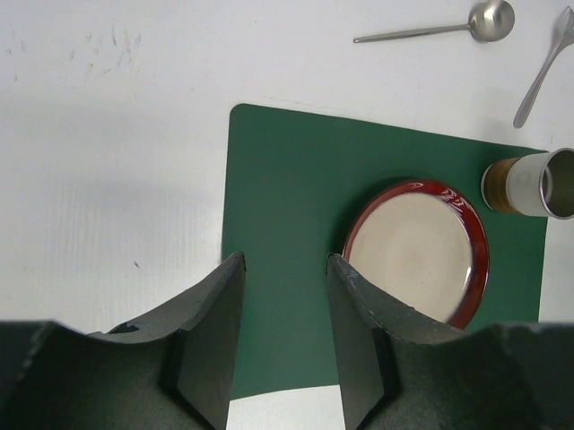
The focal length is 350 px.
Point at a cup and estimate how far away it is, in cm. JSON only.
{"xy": [533, 185], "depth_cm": 37.1}
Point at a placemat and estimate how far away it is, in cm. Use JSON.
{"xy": [303, 170], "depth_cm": 37.1}
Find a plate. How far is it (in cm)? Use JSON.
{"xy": [417, 242], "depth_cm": 40.9}
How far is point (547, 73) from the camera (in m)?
0.47
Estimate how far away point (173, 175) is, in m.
0.33
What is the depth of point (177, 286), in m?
0.34
